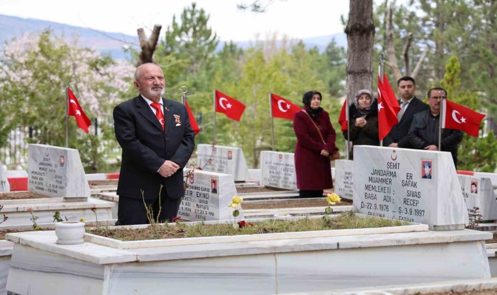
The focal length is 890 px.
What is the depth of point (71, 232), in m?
6.445
